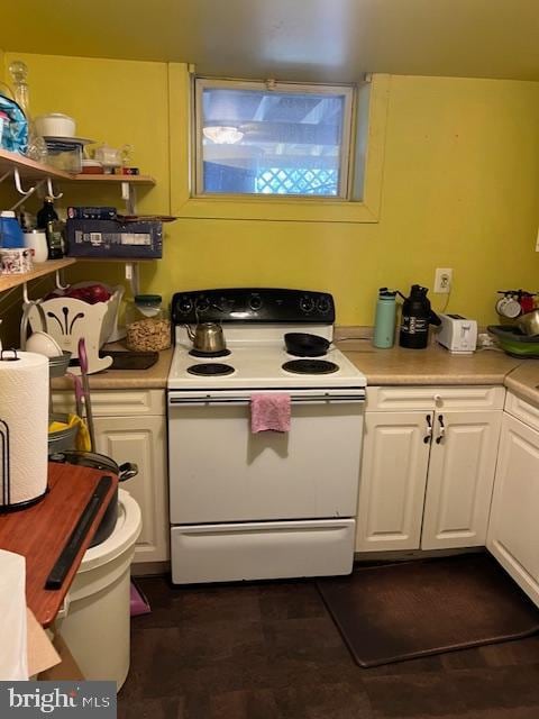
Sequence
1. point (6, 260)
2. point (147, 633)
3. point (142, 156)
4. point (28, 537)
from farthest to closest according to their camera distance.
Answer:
point (142, 156)
point (147, 633)
point (6, 260)
point (28, 537)

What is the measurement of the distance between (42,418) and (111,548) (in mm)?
540

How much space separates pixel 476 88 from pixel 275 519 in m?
2.07

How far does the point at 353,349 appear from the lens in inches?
100

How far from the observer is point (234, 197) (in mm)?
2623

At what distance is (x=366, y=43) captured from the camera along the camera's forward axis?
208cm

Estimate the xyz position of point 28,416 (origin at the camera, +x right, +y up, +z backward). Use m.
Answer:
(-0.49, -0.12, -1.15)

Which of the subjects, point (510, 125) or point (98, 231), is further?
point (510, 125)

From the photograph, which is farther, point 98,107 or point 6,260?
point 98,107

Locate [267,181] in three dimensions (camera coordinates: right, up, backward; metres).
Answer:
(-0.01, 0.84, -2.67)

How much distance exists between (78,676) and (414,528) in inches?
56.5

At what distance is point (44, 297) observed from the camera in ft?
7.51

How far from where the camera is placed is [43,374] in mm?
1186

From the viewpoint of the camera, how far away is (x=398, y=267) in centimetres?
268

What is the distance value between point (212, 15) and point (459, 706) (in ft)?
7.67

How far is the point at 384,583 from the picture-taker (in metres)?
2.31

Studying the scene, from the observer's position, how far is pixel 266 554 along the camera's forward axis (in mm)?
2219

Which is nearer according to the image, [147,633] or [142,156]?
[147,633]

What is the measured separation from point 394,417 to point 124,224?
130cm

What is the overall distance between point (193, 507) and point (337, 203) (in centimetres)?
147

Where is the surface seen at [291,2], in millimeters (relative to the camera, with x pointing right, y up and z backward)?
(67, 1097, -1734)

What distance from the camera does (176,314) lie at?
2.47 meters

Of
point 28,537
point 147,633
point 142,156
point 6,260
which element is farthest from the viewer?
point 142,156
